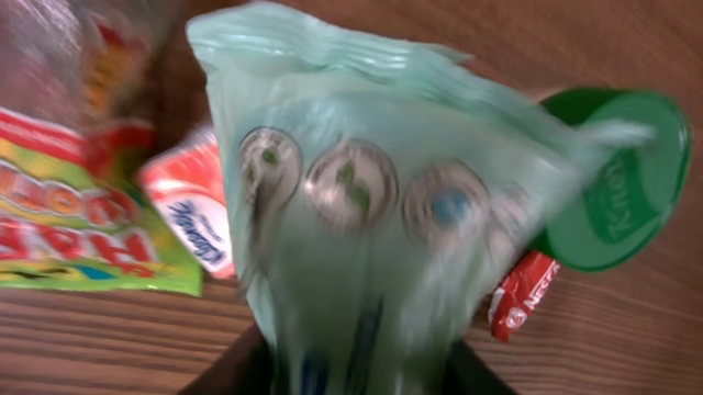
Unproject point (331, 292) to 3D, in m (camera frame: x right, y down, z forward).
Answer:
(-0.004, 0.018, 0.070)

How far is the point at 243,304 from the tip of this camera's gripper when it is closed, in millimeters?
107

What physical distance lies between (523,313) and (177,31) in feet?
0.804

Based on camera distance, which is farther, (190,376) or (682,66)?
(682,66)

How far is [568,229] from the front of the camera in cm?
12.3

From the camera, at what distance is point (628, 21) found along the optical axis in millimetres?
209

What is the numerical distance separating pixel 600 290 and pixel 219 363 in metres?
0.299

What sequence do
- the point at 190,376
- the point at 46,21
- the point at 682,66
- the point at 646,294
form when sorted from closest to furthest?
the point at 46,21 < the point at 190,376 < the point at 682,66 < the point at 646,294

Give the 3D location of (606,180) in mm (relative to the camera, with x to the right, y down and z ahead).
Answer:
(88, -6, 122)

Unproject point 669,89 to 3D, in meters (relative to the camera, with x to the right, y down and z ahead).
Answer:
(0.210, -0.072, 0.234)

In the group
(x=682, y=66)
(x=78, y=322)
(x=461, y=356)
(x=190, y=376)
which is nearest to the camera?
(x=461, y=356)

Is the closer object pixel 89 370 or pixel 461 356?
pixel 461 356

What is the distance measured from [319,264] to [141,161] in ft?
0.352

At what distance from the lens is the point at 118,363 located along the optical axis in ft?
0.569

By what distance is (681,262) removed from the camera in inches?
11.53

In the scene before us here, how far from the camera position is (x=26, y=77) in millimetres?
101

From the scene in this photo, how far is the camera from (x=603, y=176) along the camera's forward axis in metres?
0.122

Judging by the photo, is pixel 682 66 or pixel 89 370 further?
pixel 682 66

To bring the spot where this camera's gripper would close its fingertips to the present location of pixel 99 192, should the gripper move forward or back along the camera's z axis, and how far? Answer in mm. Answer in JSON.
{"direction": "forward", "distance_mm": 25}

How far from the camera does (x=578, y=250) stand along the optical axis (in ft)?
0.418

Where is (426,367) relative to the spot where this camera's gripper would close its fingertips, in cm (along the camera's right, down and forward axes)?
(1.5, -0.1, -2.6)

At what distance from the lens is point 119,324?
168 mm

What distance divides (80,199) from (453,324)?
123mm

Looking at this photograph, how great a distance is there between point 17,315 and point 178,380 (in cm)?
7.7

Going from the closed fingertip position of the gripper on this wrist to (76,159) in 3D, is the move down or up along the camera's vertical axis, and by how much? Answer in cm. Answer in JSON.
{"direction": "up", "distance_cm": 4.6}

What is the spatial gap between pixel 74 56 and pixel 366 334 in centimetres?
11.7

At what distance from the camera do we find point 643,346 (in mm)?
309
